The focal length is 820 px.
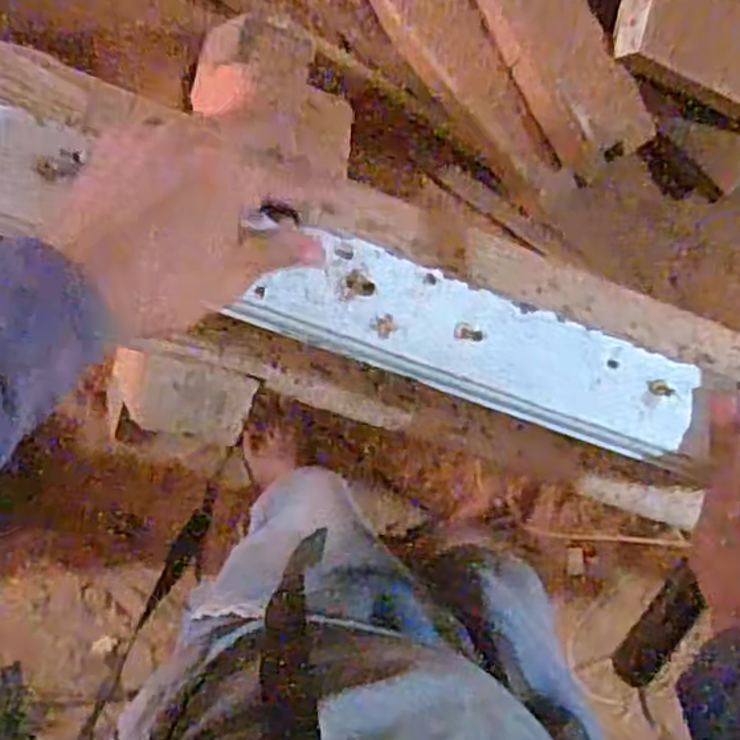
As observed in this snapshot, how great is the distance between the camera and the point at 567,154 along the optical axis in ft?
3.00

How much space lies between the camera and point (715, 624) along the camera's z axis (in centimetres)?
42.7

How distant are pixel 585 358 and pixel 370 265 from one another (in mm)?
124

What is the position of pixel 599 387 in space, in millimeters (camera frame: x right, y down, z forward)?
(122, 9, 434)

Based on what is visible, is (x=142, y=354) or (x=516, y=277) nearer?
(x=142, y=354)

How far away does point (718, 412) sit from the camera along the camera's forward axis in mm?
439

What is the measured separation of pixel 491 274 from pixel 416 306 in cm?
13.5

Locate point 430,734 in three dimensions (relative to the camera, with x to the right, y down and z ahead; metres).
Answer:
(0.028, 0.170, 0.373)

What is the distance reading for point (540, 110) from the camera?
0.91m

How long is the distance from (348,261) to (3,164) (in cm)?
16.5

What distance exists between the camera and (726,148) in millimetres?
1077

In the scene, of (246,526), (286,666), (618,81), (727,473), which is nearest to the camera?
(286,666)

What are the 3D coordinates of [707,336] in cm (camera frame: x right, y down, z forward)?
(23.0, -2.2, 55.6)

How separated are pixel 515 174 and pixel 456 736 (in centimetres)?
69.1

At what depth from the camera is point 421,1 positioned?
92.9 cm

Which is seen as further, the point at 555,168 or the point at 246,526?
the point at 555,168

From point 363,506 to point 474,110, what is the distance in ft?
1.89

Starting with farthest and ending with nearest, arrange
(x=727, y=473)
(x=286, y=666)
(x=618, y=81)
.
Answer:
1. (x=618, y=81)
2. (x=727, y=473)
3. (x=286, y=666)

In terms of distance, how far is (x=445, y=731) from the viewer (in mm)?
377

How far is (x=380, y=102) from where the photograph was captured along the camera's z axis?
97.7 centimetres

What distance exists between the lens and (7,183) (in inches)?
15.04

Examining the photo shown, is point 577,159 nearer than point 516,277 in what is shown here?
No

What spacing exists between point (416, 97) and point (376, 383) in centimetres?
54.4
